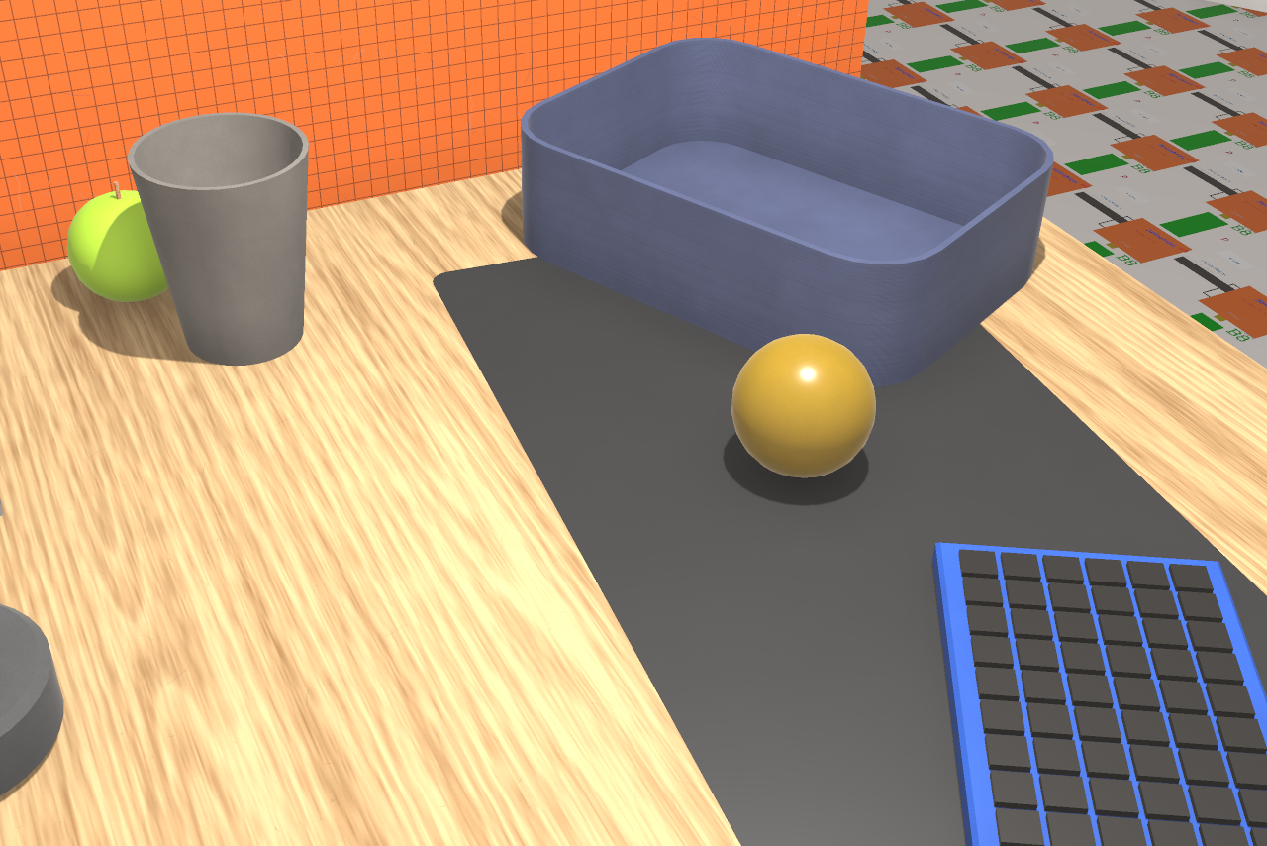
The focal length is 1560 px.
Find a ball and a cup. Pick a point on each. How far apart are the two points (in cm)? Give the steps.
Ball: pixel (803, 405), depth ≈ 73.5 cm
Cup: pixel (229, 230), depth ≈ 79.3 cm
Gap in the image plane ≈ 29.9 cm
Depth gap = 79.3 − 73.5 = 5.8 cm
Total distance = √(gap in the image plane² + depth gap²) = √(29.9² + 5.8²) = 30.5 cm
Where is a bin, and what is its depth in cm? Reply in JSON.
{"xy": [794, 181], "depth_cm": 104.1}
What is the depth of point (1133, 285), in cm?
94.6
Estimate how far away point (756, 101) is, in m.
1.06
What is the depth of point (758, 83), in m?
1.05
